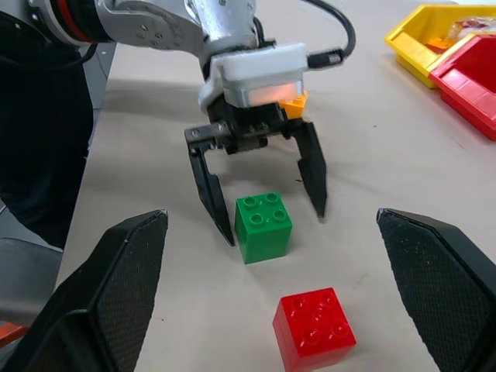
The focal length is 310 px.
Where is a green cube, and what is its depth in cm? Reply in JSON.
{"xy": [262, 221], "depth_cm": 19.0}
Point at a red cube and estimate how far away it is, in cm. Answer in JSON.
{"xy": [314, 335], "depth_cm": 14.7}
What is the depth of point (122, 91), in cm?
35.0
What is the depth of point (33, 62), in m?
0.30
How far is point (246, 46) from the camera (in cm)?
22.2
